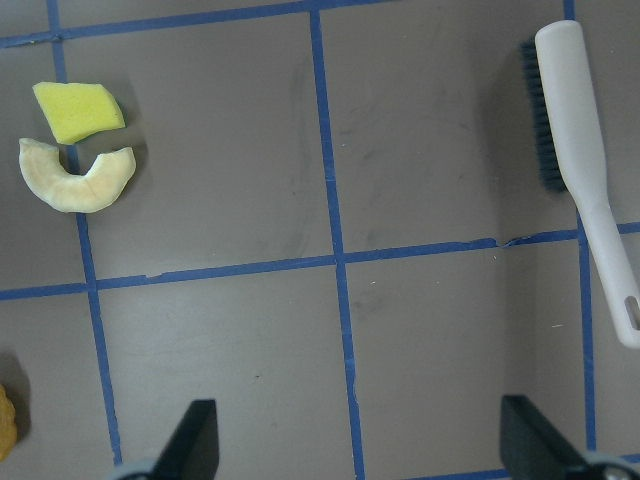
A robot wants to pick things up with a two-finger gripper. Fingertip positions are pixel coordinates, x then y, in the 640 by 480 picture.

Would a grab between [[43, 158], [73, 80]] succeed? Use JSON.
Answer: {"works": false, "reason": "slips"}

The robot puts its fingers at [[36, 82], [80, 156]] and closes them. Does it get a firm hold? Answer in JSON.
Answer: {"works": true}

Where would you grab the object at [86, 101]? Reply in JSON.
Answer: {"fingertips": [[72, 157], [95, 74]]}

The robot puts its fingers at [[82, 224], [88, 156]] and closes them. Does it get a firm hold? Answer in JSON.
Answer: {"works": true}

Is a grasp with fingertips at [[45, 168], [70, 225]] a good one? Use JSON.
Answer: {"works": false, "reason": "finger_hits_object"}

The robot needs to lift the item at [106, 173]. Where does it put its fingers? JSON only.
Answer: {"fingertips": [[76, 222], [78, 158]]}

